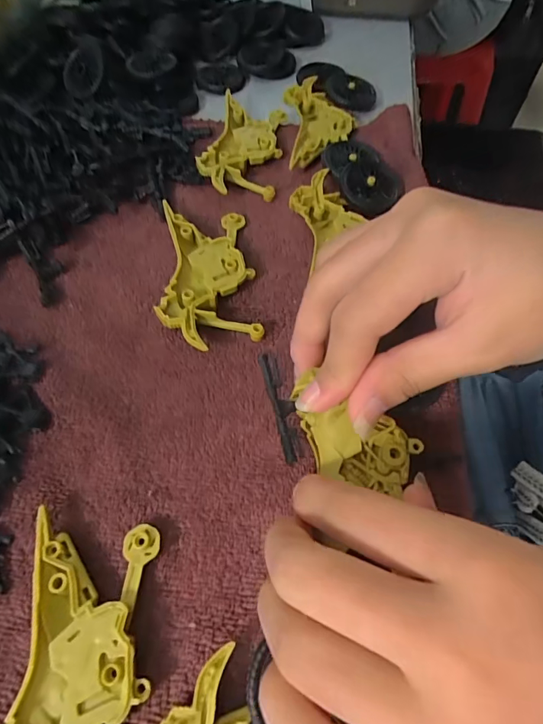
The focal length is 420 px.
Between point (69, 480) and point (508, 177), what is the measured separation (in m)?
1.150

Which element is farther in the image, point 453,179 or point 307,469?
point 453,179

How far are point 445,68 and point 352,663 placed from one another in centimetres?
129.2

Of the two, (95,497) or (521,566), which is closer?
(521,566)

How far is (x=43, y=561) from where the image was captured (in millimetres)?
158

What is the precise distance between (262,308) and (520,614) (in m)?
0.170

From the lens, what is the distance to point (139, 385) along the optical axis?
20.4 cm

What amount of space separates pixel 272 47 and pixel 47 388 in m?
0.330

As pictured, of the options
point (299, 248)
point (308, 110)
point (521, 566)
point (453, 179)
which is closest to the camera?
point (521, 566)

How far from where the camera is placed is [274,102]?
347 mm

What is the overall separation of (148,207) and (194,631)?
229mm

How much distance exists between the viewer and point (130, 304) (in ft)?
0.743

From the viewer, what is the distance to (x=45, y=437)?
0.630 feet

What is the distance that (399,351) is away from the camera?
0.158 meters

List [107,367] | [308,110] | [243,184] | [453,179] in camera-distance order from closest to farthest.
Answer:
[107,367] → [243,184] → [308,110] → [453,179]

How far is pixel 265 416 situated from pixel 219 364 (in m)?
0.036

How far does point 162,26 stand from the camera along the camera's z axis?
13.56 inches

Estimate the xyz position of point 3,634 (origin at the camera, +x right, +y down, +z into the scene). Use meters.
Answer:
(-0.098, 0.099, 0.154)

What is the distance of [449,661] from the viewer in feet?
0.298

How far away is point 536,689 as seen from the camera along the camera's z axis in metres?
0.085

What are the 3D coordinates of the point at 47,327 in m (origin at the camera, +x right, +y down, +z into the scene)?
(-0.117, -0.018, 0.221)

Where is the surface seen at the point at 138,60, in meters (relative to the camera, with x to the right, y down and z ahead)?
(-0.101, -0.228, 0.320)
